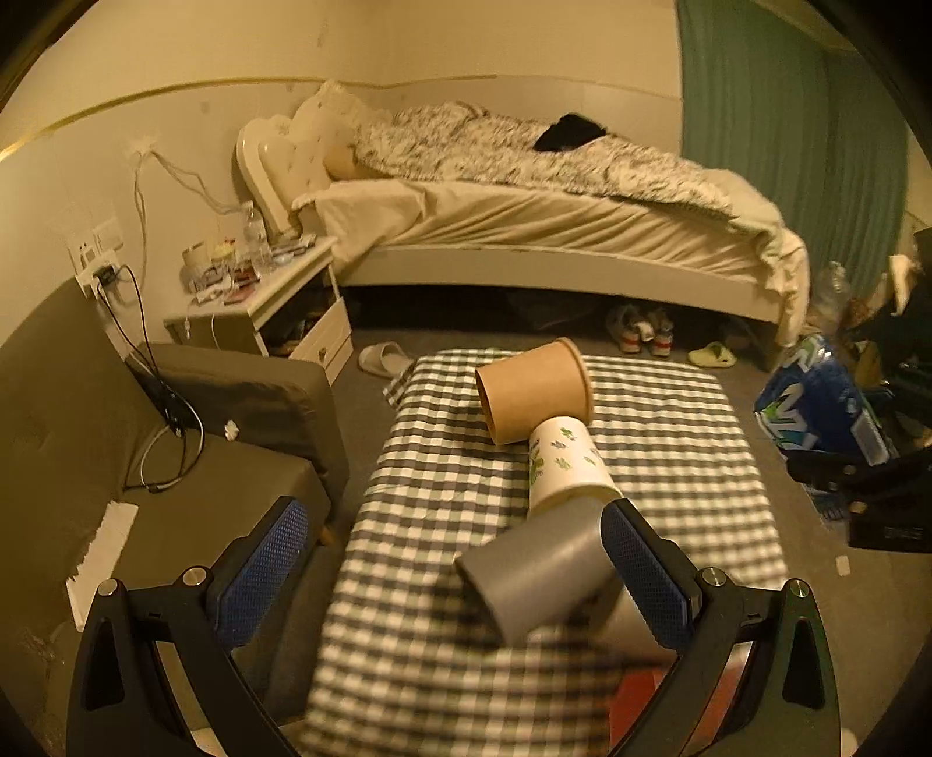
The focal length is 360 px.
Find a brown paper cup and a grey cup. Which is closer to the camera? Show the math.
Brown paper cup: at (533, 391), depth ≈ 29.3 cm
Grey cup: at (542, 577), depth ≈ 18.6 cm
Compare the depths: 18.6 < 29.3
Closer: grey cup
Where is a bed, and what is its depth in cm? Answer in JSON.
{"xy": [554, 227], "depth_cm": 99.8}
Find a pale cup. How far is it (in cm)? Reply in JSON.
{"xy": [627, 621], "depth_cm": 16.0}
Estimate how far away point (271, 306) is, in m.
0.828
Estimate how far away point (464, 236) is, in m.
1.075
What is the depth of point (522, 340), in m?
1.341
